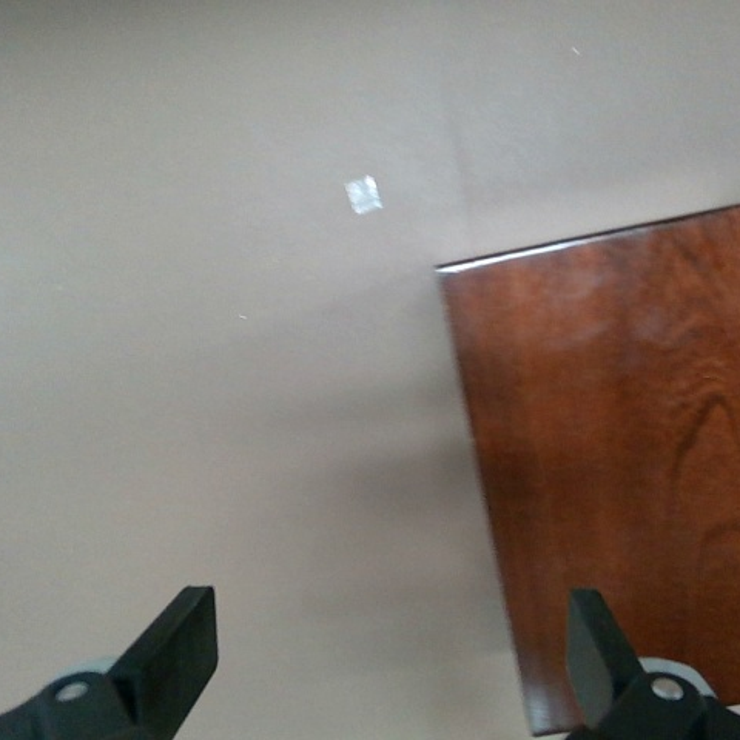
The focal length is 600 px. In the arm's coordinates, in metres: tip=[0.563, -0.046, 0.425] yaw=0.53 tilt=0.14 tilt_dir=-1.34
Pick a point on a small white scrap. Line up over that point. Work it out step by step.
Small white scrap: at (361, 191)
Going straight down, the gripper lands at: (437, 344)
Gap right in the picture ≈ -0.067 m
Gap up in the picture ≈ 0.143 m
Picture right, in the arm's axes = (cos(yaw), sin(yaw)) = (cos(0.53), sin(0.53)) = (0.863, 0.506)
Picture up, in the arm's axes = (-sin(yaw), cos(yaw)) = (-0.506, 0.863)
Move = gap right * picture right + gap up * picture up = -0.067 * (0.863, 0.506) + 0.143 * (-0.506, 0.863) = (-0.130, 0.090) m
New position = tip + move = (0.563, -0.046) + (-0.130, 0.090) = (0.433, 0.044) m
Distance to move = sqrt((-0.130)^2 + 0.090^2) = 0.158 m
Lined up before moving (within 0.02 m)? 0.158 >= 0.02, so no
